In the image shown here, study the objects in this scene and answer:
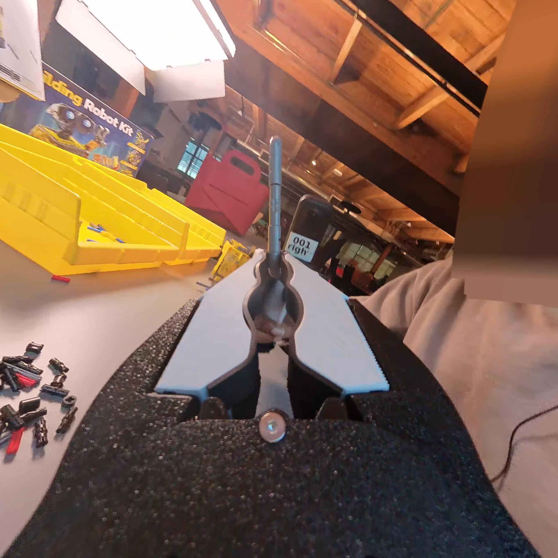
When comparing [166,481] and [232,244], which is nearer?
[166,481]

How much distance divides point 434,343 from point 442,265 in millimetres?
143

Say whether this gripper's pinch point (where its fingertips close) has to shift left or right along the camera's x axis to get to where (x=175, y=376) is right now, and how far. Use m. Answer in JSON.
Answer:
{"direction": "left", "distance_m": 0.030}

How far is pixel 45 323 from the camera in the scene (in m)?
0.211

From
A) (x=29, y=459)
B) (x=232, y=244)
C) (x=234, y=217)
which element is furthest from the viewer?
(x=234, y=217)

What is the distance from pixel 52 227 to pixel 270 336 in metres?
0.270

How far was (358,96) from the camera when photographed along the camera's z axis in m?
3.561

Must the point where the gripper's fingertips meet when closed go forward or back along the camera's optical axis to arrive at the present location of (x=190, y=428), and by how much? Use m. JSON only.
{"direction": "back", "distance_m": 0.101}

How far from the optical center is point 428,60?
2.260 m

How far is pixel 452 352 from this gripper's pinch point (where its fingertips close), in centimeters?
26.5

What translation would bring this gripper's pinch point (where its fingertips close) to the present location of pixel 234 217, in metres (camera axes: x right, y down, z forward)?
(-0.204, -0.269, 0.933)

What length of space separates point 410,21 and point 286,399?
3280 millimetres

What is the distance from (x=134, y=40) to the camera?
52.5 centimetres

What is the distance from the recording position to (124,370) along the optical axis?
0.067 m

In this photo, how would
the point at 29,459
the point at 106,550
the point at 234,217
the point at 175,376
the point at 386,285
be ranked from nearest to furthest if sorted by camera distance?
the point at 106,550
the point at 175,376
the point at 29,459
the point at 386,285
the point at 234,217

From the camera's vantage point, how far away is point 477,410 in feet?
0.753

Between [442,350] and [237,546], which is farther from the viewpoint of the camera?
[442,350]

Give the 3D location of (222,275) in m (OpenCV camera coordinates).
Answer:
(-0.107, -0.006, 0.446)

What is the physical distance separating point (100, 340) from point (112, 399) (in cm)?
21.2

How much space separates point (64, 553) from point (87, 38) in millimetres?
774

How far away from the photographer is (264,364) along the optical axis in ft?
1.114

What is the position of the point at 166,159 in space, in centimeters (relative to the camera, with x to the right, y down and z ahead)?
(-218.0, -229.8, 451.9)

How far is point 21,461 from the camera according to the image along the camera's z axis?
12.7 cm

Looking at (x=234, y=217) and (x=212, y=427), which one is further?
(x=234, y=217)

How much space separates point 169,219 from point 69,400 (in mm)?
356

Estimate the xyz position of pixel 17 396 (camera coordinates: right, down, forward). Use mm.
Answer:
(-169, 76, 151)

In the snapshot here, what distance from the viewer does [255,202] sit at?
42.94 inches
